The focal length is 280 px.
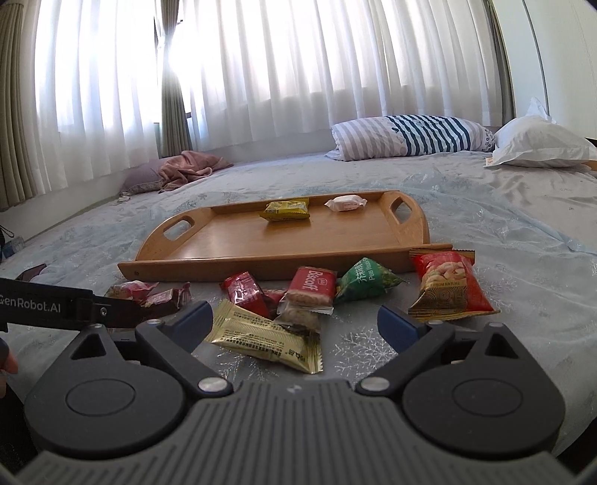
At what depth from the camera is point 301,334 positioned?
0.175 meters

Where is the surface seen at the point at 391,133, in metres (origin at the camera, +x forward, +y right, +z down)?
(1.231, 0.462, -0.509)

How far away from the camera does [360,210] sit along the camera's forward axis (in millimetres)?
428

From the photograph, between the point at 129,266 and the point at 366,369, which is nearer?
the point at 366,369

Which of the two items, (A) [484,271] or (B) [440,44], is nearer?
(A) [484,271]

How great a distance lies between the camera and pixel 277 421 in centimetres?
4.5

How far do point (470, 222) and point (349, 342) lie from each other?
0.280 m

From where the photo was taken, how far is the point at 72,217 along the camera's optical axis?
3.205 feet

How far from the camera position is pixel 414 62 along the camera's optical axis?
1427 millimetres

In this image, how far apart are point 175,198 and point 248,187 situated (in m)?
0.262

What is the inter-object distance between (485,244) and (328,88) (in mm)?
1629

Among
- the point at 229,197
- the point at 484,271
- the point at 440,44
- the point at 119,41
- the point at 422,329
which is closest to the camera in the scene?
the point at 422,329

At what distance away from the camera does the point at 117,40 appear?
106.5 cm

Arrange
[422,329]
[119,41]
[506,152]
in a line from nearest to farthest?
[422,329] < [506,152] < [119,41]

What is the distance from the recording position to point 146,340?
0.232ft

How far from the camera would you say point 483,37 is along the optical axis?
1.215 metres

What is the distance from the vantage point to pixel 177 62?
1565mm

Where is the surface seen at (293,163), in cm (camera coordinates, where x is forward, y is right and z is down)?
(134.9, -1.7, -37.0)

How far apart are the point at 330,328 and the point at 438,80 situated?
6.238 ft

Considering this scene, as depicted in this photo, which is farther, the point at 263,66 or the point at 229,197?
the point at 263,66

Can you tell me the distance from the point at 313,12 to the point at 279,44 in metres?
0.340

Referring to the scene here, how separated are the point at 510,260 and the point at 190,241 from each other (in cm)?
41.9

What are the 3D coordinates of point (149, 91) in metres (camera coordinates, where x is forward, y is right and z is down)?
(1.467, -0.973, -0.966)
